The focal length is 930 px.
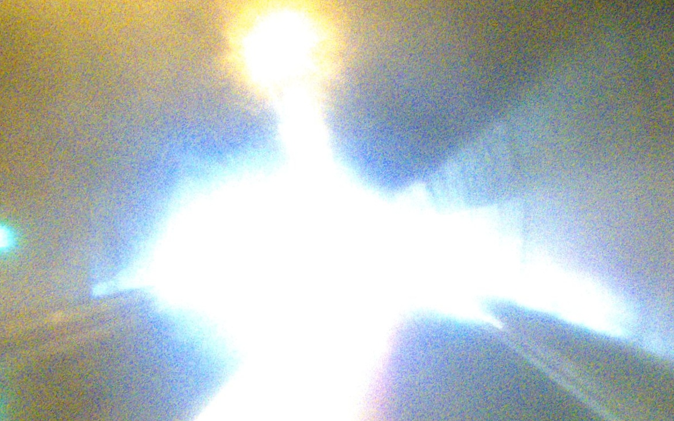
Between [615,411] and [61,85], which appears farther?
[61,85]

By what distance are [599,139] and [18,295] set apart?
412 inches

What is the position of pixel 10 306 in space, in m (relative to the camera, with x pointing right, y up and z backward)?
(-5.78, -1.63, -17.13)

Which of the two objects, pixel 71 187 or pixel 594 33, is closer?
pixel 594 33

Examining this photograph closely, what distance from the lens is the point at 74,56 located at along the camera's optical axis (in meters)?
18.3

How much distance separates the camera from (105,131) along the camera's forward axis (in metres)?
22.8

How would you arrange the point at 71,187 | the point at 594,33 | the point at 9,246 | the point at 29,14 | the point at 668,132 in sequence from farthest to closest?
the point at 71,187, the point at 9,246, the point at 29,14, the point at 594,33, the point at 668,132

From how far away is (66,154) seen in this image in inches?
784

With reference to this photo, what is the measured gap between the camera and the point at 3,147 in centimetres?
1716

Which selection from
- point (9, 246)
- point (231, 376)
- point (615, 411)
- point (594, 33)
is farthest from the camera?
point (9, 246)

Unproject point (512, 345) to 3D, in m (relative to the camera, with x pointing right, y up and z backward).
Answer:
(2.76, -2.02, -14.45)

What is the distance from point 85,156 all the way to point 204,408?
14888 mm

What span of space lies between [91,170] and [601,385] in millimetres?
15818

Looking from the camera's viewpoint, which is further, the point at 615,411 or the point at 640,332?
the point at 640,332

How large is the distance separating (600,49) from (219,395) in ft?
26.0

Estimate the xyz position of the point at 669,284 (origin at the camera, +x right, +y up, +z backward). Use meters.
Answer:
(4.26, -0.90, -11.66)

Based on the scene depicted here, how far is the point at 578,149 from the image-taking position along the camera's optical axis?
16676 millimetres

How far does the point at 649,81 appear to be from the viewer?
40.4ft

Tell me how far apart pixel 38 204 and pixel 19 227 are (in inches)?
33.6

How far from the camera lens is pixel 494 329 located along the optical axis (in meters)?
16.7

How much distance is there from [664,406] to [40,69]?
13.3 metres

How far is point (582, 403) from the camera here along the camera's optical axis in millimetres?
9246

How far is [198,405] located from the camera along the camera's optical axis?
27.4 feet
